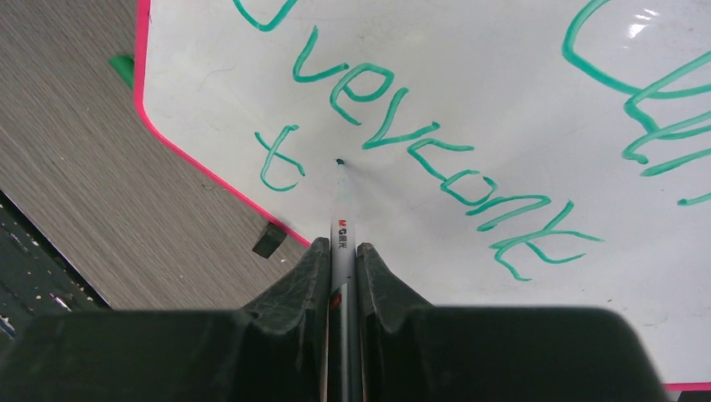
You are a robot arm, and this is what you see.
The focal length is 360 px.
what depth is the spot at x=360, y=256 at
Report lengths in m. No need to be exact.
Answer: 0.12 meters
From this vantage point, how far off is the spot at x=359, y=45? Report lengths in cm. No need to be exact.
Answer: 14 centimeters
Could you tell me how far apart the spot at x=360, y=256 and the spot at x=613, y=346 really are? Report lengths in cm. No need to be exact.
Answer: 9 centimeters
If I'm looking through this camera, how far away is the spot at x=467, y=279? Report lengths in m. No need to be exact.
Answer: 0.21 meters
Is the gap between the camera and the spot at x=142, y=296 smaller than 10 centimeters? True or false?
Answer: false
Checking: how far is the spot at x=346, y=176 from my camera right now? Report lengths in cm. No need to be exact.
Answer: 18 centimeters
